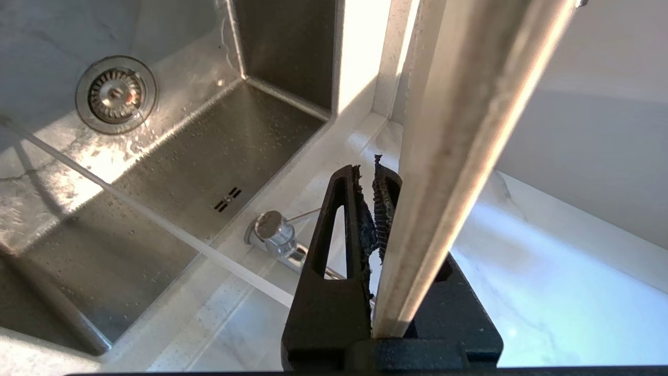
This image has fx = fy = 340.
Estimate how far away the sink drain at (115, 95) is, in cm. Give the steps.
Actual size ≈ 11.3 cm
Edge pixels: (93, 128), (139, 61)
Apparent size = √((139 − 93)² + (128 − 61)²) = 81 px
Depth = focal length × actual size / apparent size = 340 × 11.3 / 81 = 47.4 cm
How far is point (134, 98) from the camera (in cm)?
49.9
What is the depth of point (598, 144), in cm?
57.8
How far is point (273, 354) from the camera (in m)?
0.507
